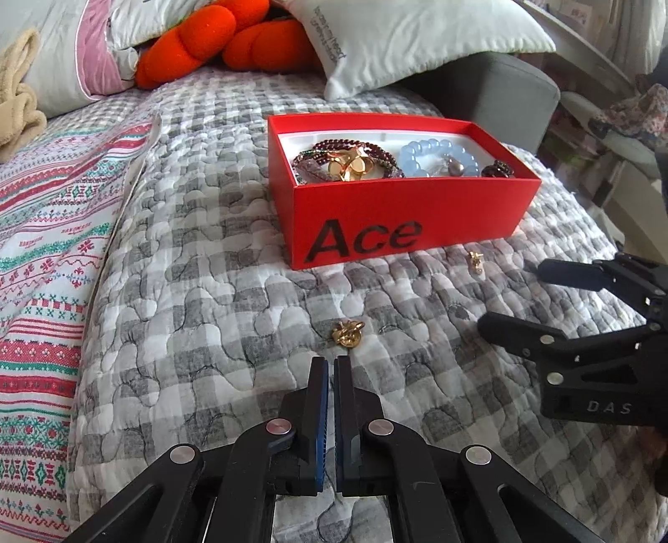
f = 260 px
**Question:** Distance of the spot at (490,201) from the lens?
A. 9.2 cm
B. 6.6 cm
C. 18.2 cm
D. 13.0 cm
**Answer:** C. 18.2 cm

**Question:** How far back from the lens is the spot at (413,309)?
A. 11.2 cm
B. 16.8 cm
**Answer:** B. 16.8 cm

**Question:** Please identify which of the spot at (128,76) and the spot at (284,266) is nearest the camera.
A. the spot at (128,76)
B. the spot at (284,266)
**Answer:** B. the spot at (284,266)

